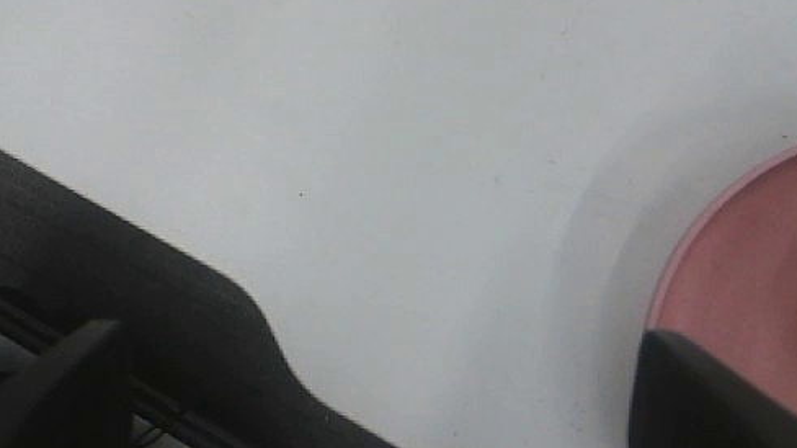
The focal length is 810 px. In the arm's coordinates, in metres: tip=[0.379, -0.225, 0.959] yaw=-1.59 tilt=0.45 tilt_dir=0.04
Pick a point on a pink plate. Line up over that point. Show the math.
Pink plate: at (747, 282)
Going straight down, the gripper lands at: (393, 292)
Error right in the image ~ 0.142 m
Error up in the image ~ 0.006 m
Image right, in the arm's axes = (cos(yaw), sin(yaw)) = (cos(-1.59), sin(-1.59)) = (-0.019, -1.000)
Image up, in the arm's axes = (-sin(yaw), cos(yaw)) = (1.000, -0.019)
Move = error right * image right + error up * image up = 0.142 * (-0.019, -1.000) + 0.006 * (1.000, -0.019) = (0.003, -0.142) m
Goal = tip + move = (0.379, -0.225) + (0.003, -0.142) = (0.382, -0.367) m
Distance to move = sqrt(0.003**2 + (-0.142)**2) = 0.142 m
Lined up already (within 0.02 m)? 0.142 >= 0.02, so no
